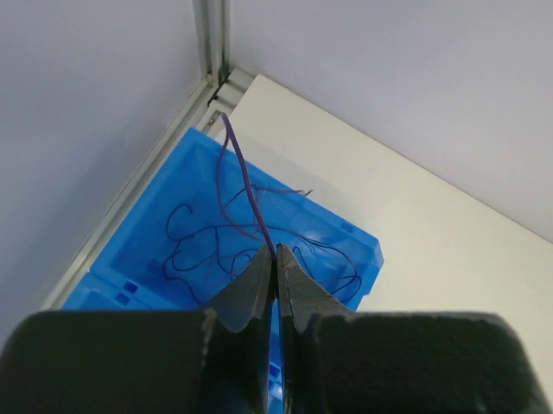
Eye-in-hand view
Point column 410, row 26 appears at a camera distance of 29.2 cm.
From the viewpoint of this photo, point column 24, row 167 is 25.9 cm away.
Point column 493, row 25 appears at a camera distance of 25.5 cm.
From point column 24, row 167 to point column 493, row 25 it is 37.4 cm.
In camera coordinates, point column 306, row 228 has a depth of 37.4 cm.
The estimated depth of point column 203, row 199 from the camera is 41.2 cm.
In the real scene, point column 220, row 110 and point column 306, row 228 are separated by 20.4 cm, point to point.
